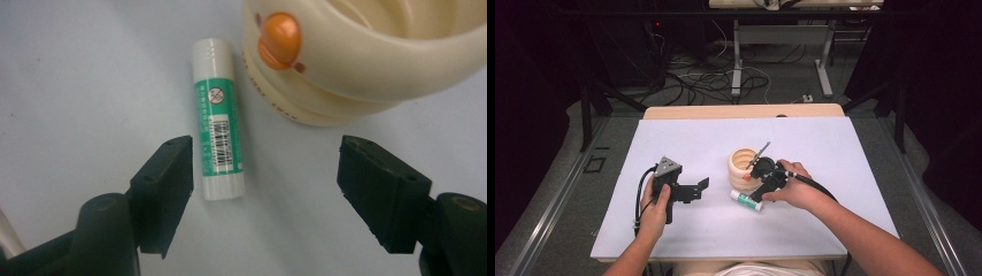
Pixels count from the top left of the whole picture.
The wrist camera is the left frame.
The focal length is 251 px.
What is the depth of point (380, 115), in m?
0.169
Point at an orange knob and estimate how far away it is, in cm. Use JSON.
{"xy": [279, 40], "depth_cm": 7.8}
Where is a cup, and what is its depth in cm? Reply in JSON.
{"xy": [367, 58], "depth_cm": 7.3}
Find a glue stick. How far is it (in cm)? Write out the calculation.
Location: (218, 121)
Edges: (210, 38), (224, 199)
Apparent size = √((224 − 210)² + (199 − 38)²) = 162 px
True size ≈ 9.5 cm
Distance = focal length × true size ÷ apparent size = 251 × 9.5 ÷ 162 = 14.7 cm
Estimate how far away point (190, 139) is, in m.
0.096
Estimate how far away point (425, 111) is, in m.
0.169
